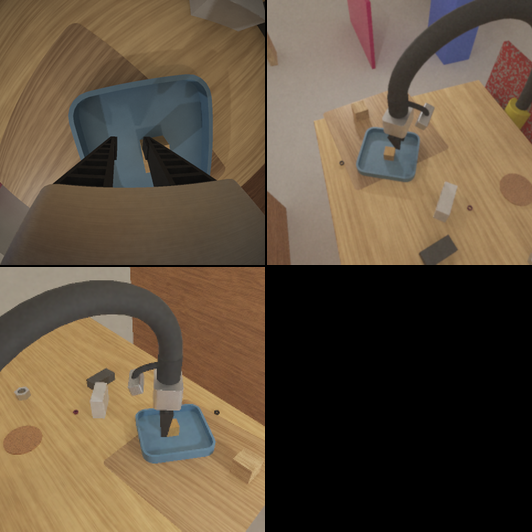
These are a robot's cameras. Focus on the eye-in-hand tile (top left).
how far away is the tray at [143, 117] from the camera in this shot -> 0.177 metres
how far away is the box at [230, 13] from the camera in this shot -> 0.107 metres
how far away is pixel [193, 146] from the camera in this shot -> 0.193 metres
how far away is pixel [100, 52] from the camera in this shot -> 0.153 metres
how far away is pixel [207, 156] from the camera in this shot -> 0.179 metres
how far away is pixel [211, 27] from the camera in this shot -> 0.145 metres
